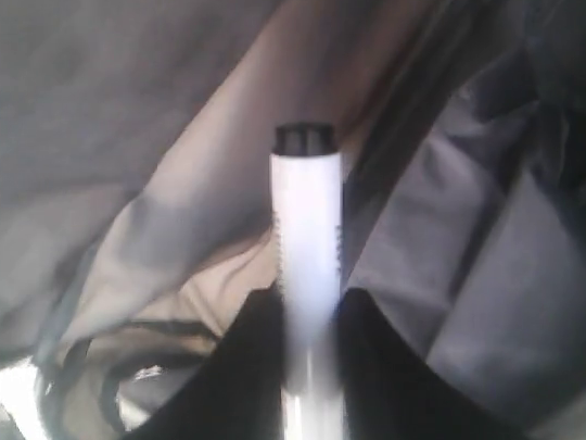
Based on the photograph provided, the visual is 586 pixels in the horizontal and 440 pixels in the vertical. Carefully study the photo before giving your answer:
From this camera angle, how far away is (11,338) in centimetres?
21.2

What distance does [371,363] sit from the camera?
8.6 cm

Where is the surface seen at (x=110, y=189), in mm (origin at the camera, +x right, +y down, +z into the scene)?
(-68, -11, 200)

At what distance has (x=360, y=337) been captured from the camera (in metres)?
0.09

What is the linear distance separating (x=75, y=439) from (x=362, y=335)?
0.21 metres

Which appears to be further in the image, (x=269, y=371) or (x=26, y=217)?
(x=26, y=217)

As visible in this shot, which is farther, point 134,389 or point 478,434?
point 134,389

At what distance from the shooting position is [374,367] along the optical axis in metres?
0.09

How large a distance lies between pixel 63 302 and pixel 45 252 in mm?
33

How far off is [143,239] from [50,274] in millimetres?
36

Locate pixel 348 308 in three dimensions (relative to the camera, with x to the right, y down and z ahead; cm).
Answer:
(1.1, 1.7, 10.6)

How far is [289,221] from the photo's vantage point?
10.4cm

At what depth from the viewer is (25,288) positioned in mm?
199

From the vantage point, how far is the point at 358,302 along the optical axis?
10.8 centimetres

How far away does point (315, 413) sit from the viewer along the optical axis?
11.4cm

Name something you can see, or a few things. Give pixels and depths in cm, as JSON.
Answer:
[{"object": "black cap", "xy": [303, 139], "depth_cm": 10.1}]

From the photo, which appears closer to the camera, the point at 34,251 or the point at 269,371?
the point at 269,371
